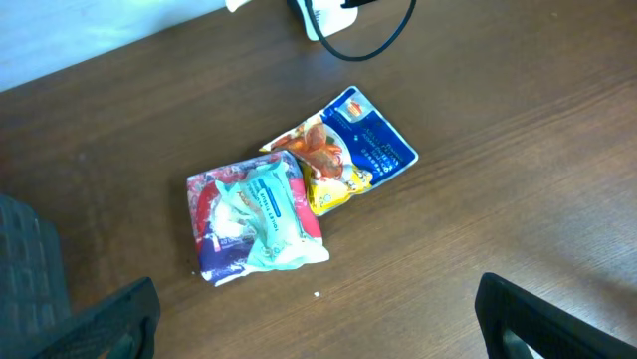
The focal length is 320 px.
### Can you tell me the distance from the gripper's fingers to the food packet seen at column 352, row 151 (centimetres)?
Straight-line range from the fingertips to the food packet seen at column 352, row 151: 33.3 centimetres.

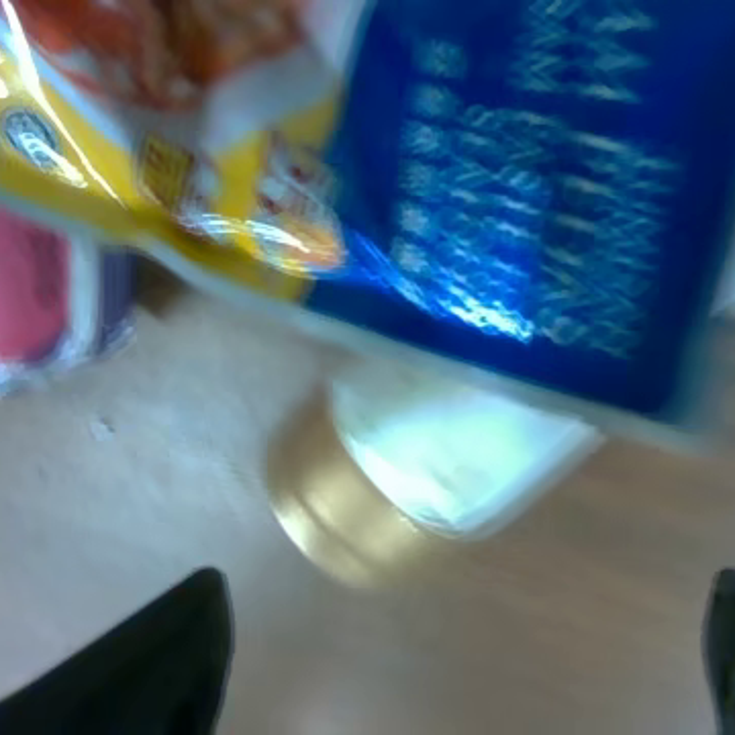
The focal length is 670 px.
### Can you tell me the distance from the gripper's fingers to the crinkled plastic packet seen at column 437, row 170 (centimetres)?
Straight-line range from the fingertips to the crinkled plastic packet seen at column 437, row 170: 6.8 centimetres.

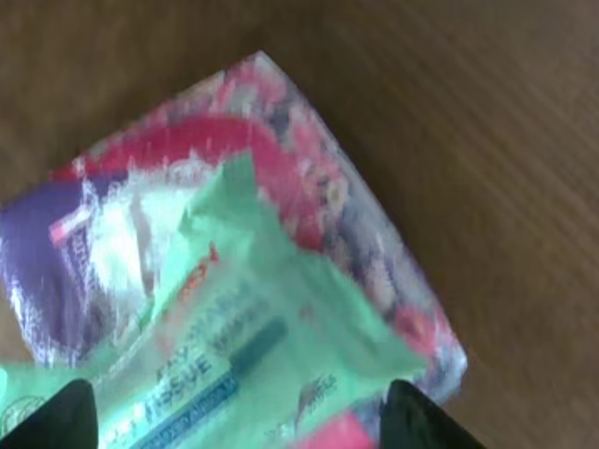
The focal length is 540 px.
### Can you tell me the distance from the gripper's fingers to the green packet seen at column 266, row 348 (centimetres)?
Straight-line range from the fingertips to the green packet seen at column 266, row 348: 3.7 centimetres.

